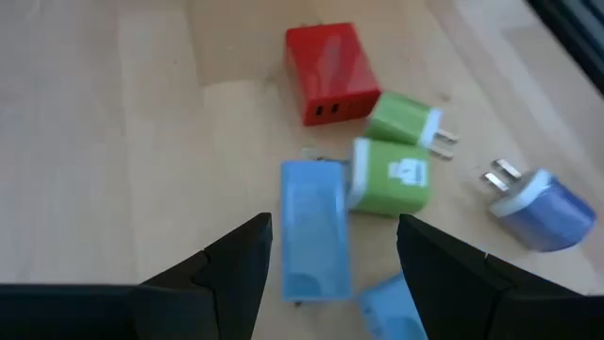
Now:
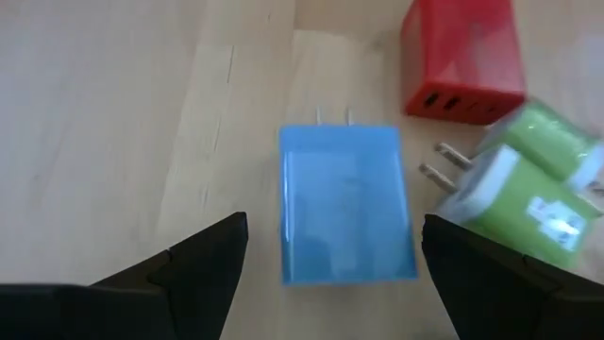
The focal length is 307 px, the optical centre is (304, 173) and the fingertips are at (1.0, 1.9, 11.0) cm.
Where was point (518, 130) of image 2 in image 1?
[381, 116]
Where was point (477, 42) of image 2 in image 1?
[336, 62]
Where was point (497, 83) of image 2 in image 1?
[359, 86]
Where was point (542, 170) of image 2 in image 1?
[392, 142]
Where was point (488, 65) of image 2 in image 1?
[349, 75]
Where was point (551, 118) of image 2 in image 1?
[398, 100]
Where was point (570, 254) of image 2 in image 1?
[424, 189]
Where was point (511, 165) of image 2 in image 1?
[367, 149]
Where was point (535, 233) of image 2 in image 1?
[401, 186]
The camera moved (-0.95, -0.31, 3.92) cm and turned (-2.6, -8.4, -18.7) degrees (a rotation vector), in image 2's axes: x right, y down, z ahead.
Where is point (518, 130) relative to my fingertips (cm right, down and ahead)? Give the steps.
Same point in image 1: (381, 116)
Lens distortion: small
With the camera's turn undone = (381, 116) rotated by (2.6, 8.4, 18.7) degrees = (449, 135)
Parallax in x = 449 - 518 = -69 px
Pixels from centre = 449 - 304 = 145 px
Depth = (focal length * move right - pixels from centre * move ahead) / parallax = (307 * (-0.95) - 145 * 3.92) / (-69) = (-291.65 - 568.4) / (-69) = -860.05 / (-69) = 12.5 cm
Right of the camera = (x - centre x) * depth / focal length = (518 - 304) * 12.5 / 307 = 8.7 cm
Down from the camera = (y - centre y) * depth / focal length = (130 - 173) * 12.5 / 307 = -1.8 cm
From the fingertips = (right, down, depth) - fingertips = (8.7, -1.8, 12.5) - (1.0, 1.9, 11.0) = (7.7, -3.7, 1.5) cm
Between the fingers? no
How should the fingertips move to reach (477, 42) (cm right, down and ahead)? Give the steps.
Same point in image 1: (336, 62)
Lens distortion: small
With the camera's turn undone = (336, 62) rotated by (2.6, 8.4, 18.7) degrees = (421, 67)
Parallax in x = 421 - 477 = -56 px
Pixels from centre = 421 - 304 = 117 px
Depth = (focal length * move right - pixels from centre * move ahead) / parallax = (307 * (-0.95) - 117 * 3.92) / (-56) = (-291.65 - 458.64) / (-56) = -750.29 / (-56) = 13.4 cm
Right of the camera = (x - centre x) * depth / focal length = (477 - 304) * 13.4 / 307 = 7.6 cm
Down from the camera = (y - centre y) * depth / focal length = (42 - 173) * 13.4 / 307 = -5.7 cm
From the fingertips = (right, down, depth) - fingertips = (7.6, -5.7, 13.4) - (1.0, 1.9, 11.0) = (6.6, -7.6, 2.4) cm
Between the fingers? no
